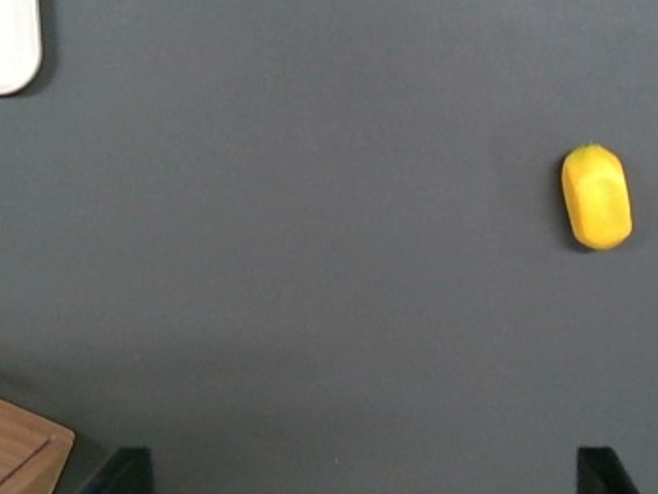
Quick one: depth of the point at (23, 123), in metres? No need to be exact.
around 0.59 m

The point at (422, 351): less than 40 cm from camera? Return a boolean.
false

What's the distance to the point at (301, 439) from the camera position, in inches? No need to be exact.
around 24 in

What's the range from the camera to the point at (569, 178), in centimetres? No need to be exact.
around 54 cm

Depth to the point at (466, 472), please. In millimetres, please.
around 616 mm

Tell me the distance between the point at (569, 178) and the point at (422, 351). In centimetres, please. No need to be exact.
around 19 cm

